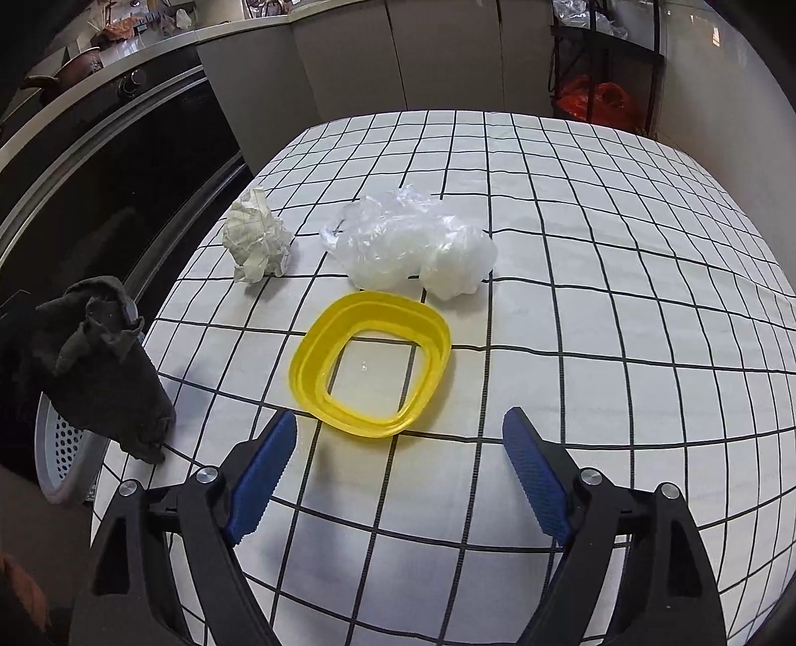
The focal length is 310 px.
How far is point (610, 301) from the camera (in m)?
0.150
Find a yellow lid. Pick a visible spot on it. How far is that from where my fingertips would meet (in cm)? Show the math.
Where the fingertips would meet: pixel (402, 423), depth ≈ 12.9 cm
Yellow lid: pixel (357, 312), depth ≈ 16.6 cm
Forward = object depth − fingertip depth = 16.6 − 12.9 = 3.7 cm
Right of the fingertips ≈ -2.4 cm
Down from the fingertips ≈ -5.1 cm
Distance = √(forward² + right² + down²) = √(3.7² + (-2.4)² + (-5.1)²) = 6.7 cm
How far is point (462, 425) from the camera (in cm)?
13.1
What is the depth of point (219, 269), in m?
0.234
